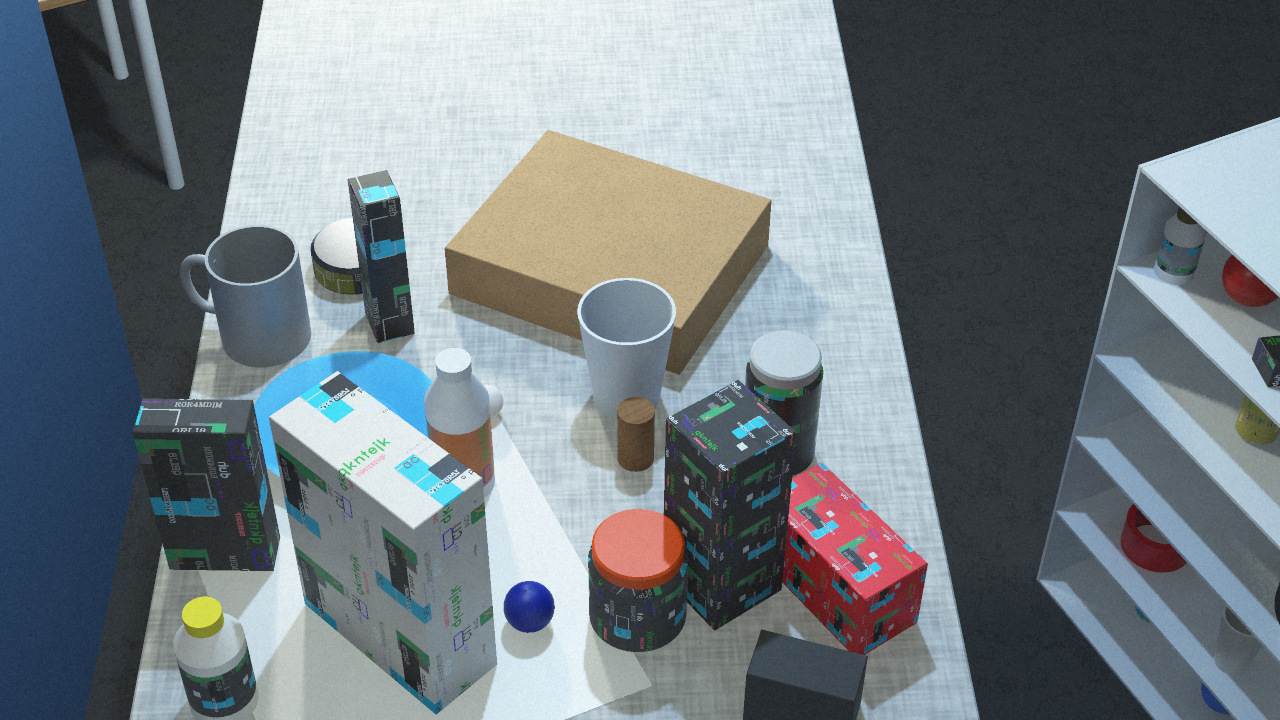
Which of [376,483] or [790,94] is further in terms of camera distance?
[790,94]

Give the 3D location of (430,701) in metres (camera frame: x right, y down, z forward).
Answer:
(-0.167, 0.273, 1.478)

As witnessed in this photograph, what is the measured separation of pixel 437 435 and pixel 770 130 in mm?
634

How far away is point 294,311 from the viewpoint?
5.727 feet

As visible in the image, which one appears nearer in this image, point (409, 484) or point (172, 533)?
point (409, 484)

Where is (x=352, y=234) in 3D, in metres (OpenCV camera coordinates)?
(-0.288, -0.126, 1.855)

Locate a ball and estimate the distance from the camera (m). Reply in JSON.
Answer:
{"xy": [529, 606], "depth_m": 1.517}

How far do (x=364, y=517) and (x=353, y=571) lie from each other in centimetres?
8.9

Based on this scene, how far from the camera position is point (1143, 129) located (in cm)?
354.9

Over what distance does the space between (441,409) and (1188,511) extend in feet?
4.120

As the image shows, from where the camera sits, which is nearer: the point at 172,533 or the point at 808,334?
the point at 172,533

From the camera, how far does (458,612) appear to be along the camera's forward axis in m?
1.432

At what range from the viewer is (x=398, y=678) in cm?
150.2

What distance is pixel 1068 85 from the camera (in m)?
3.650

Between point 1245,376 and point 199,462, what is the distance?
1271mm

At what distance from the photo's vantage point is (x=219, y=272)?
1760 millimetres

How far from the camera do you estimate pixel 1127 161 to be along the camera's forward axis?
11.413 ft

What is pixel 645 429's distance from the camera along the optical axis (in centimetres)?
164.0
